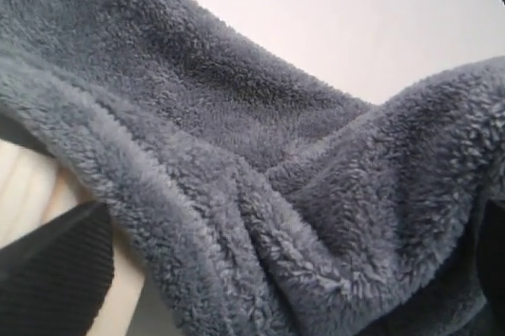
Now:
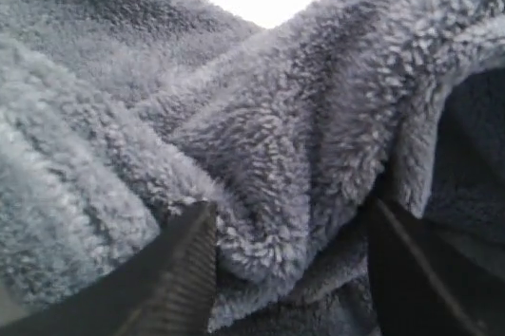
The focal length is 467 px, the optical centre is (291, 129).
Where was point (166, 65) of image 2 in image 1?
[289, 137]
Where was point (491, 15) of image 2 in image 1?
out of view
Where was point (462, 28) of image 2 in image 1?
out of view
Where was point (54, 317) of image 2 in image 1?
on the gripper
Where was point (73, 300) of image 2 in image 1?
on the gripper
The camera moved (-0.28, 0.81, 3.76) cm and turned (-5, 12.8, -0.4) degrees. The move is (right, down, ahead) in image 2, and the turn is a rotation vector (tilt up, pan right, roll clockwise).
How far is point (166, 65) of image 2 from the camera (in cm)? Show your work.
In image 1: (289, 137)
Lens distortion: small
Without the rotation = (289, 137) rotated by (5, -12.8, 0.4) degrees = (183, 95)
Shift in y = 95 - 65 = 30 px
Pixels from centre = 95 - 129 = -34 px
Depth = (focal length * move down - pixels from centre * move ahead) / shift = (467 * 0.81 - (-34) * 3.76) / 30 = (378.27 - (-127.84)) / 30 = 506.11 / 30 = 16.9 cm
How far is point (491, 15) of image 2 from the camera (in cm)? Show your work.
In image 1: out of view, so can't triangulate
Estimated depth ~ 11.4 cm
